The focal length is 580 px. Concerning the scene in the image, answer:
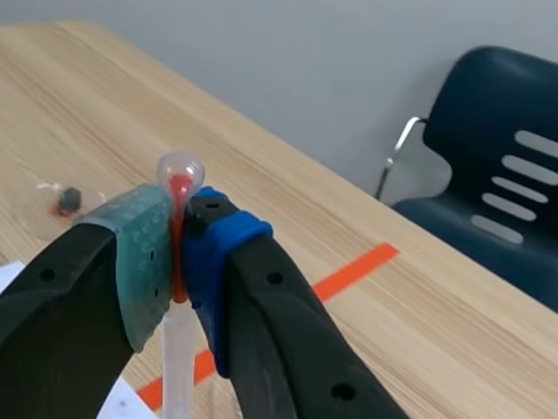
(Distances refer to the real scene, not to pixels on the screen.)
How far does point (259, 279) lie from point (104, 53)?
834mm

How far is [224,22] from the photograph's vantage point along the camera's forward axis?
4.224 feet

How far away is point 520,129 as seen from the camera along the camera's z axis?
3.791 feet

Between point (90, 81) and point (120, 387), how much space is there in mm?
496

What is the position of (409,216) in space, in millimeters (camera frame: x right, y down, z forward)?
(280, 14, 1270)

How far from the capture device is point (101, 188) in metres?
0.57

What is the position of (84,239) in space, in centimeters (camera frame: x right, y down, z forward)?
(-3.3, 0.5, 9.6)

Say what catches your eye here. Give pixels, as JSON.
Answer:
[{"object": "dropper", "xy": [175, 365]}]

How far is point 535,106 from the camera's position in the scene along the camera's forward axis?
113.1cm

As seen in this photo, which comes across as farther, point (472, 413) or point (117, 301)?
point (472, 413)

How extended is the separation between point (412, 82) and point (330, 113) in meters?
0.20

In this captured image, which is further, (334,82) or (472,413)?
(334,82)

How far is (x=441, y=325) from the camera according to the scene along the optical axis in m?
0.53

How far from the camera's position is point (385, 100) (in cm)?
130.1

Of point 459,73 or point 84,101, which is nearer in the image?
point 84,101

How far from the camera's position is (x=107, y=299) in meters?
0.10

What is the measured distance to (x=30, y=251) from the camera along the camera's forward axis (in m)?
0.47

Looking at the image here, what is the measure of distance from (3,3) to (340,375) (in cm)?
154.7
